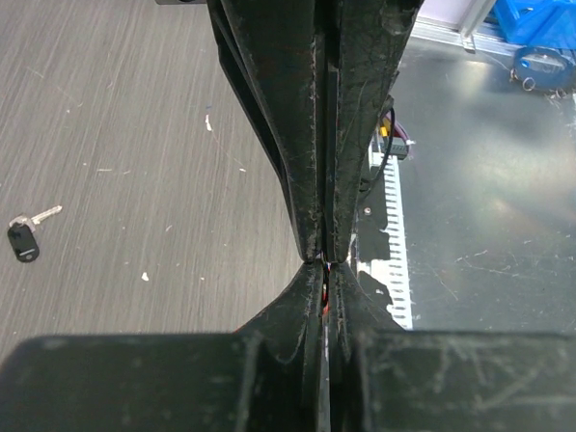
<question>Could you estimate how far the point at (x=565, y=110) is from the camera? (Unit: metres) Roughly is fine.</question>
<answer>Somewhere near 0.73 metres.</answer>
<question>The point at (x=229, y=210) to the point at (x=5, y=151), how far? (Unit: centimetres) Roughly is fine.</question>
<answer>The distance is about 28 centimetres.</answer>
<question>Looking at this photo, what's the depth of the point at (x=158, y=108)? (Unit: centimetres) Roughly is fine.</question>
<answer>It's 60 centimetres away.</answer>
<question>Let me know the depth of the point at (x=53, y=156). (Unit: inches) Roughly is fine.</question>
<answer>The camera is 21 inches from the point at (x=53, y=156).</answer>
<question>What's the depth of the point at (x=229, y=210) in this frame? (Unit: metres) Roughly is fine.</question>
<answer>Approximately 0.54 metres.</answer>
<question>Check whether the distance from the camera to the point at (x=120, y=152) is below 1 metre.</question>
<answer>Yes</answer>
